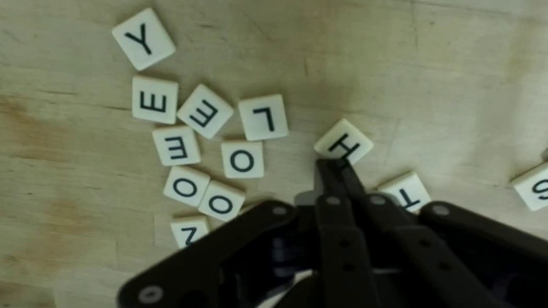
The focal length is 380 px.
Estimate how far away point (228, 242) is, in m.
0.104
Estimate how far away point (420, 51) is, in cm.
14.7
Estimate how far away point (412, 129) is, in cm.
16.3
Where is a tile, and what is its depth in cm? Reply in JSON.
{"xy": [139, 34], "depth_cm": 14.8}
